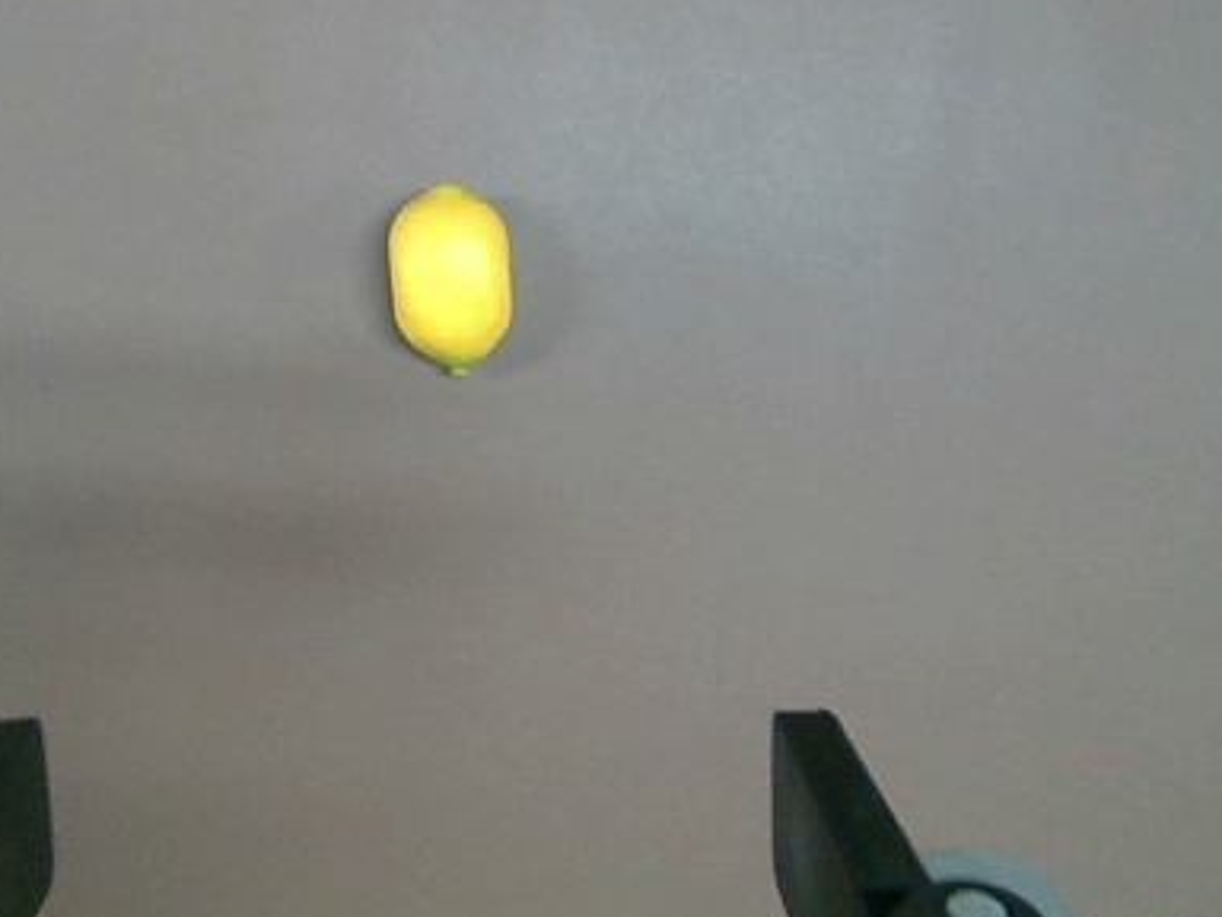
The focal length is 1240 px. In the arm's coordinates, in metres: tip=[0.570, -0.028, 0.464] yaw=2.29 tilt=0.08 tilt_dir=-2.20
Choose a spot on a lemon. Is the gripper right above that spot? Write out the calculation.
Lemon: pixel (453, 281)
Where the gripper would land: (482, 368)
Error right in the image ≈ -0.012 m
Error up in the image ≈ 0.046 m
Image right, in the arm's axes = (cos(yaw), sin(yaw)) = (cos(2.29), sin(2.29)) = (-0.659, 0.752)
Image up, in the arm's axes = (-sin(yaw), cos(yaw)) = (-0.752, -0.659)
Move = error right × image right + error up × image up = -0.012 × (-0.659, 0.752) + 0.046 × (-0.752, -0.659) = (-0.027, -0.039) m
New position = tip + move = (0.570, -0.028) + (-0.027, -0.039) = (0.543, -0.067) m
Length of the move = √((-0.027)² + (-0.039)²) = 0.047 m
Lined up (within 0.02 m)? 0.047 ≥ 0.02, so no
